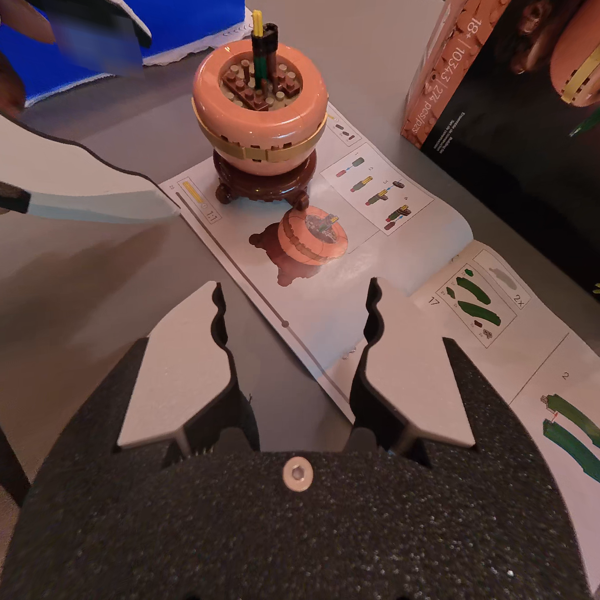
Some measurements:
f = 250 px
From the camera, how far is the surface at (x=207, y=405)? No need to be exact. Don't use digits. seven centimetres
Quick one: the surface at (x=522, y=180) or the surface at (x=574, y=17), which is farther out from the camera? the surface at (x=522, y=180)
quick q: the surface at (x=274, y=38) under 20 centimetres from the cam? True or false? true
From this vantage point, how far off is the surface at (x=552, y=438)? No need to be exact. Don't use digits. seventeen centimetres
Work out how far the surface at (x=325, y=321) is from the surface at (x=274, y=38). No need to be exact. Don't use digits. sixteen centimetres
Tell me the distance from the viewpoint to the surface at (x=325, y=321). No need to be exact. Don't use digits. eighteen centimetres
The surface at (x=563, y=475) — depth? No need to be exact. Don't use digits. seventeen centimetres
